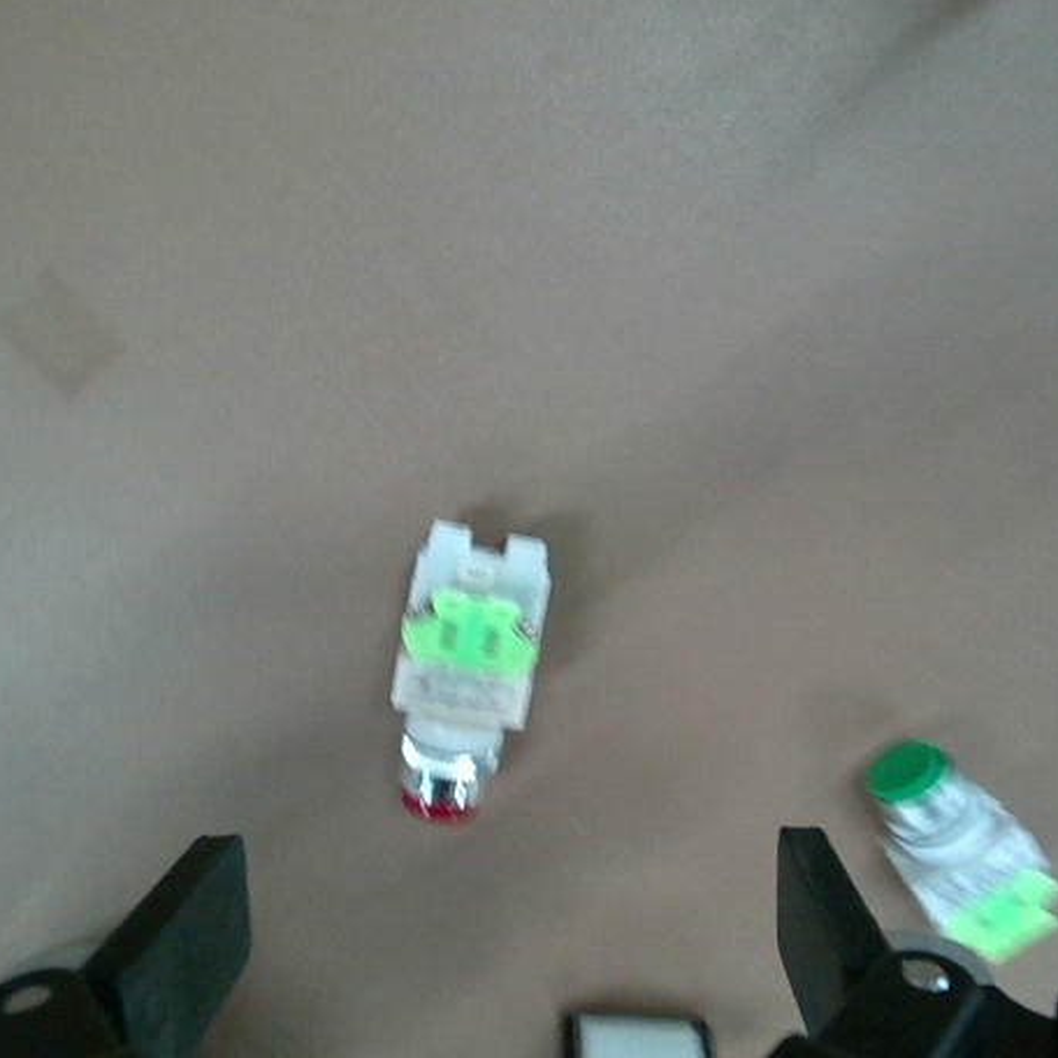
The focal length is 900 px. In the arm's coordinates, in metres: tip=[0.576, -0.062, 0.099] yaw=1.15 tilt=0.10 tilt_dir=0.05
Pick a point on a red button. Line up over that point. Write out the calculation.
Red button: at (458, 667)
Where the gripper would land: (523, 682)
Offset right in the picture ≈ -0.018 m
Offset up in the picture ≈ 0.005 m
Picture right, in the arm's axes = (cos(yaw), sin(yaw)) = (cos(1.15), sin(1.15)) = (0.408, 0.913)
Picture up, in the arm's axes = (-sin(yaw), cos(yaw)) = (-0.913, 0.408)
Move = offset right × picture right + offset up × picture up = -0.018 × (0.408, 0.913) + 0.005 × (-0.913, 0.408) = (-0.012, -0.014) m
Target = tip + move = (0.576, -0.062) + (-0.012, -0.014) = (0.564, -0.076) m
Length of the move = √((-0.012)² + (-0.014)²) = 0.018 m
Already lined up (within 0.02 m)? 0.018 < 0.02, so yes
